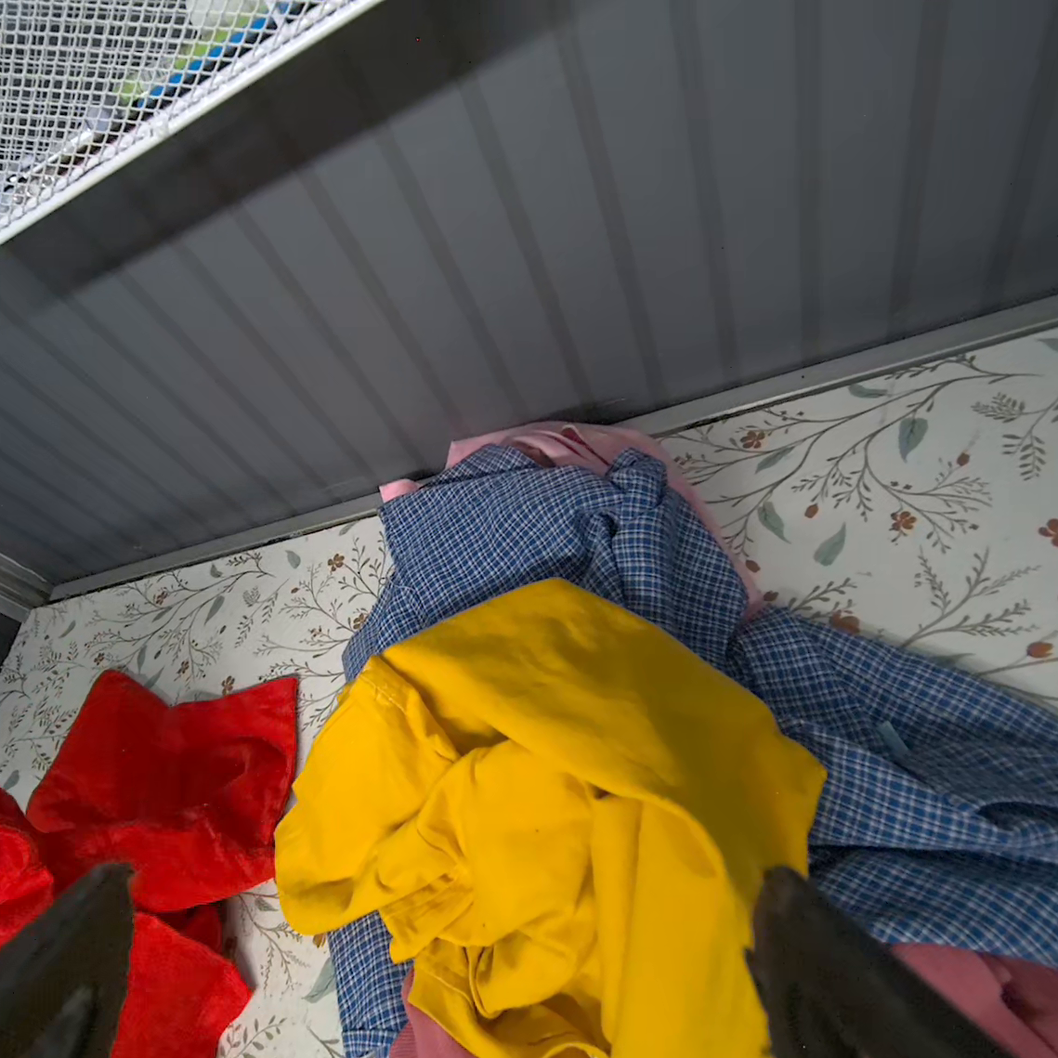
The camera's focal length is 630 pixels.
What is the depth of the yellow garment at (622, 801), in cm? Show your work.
Physical size: about 20.5 cm
Edges: (454, 1038), (716, 671)
Size in the image = sqrt((716 - 454)^2 + (1038 - 671)^2) = 451 px
Distance = focal length * physical size / size in the image = 630 * 20.5 / 451 = 28.6 cm
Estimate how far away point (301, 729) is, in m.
0.52
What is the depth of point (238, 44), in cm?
24.0
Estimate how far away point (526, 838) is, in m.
0.28
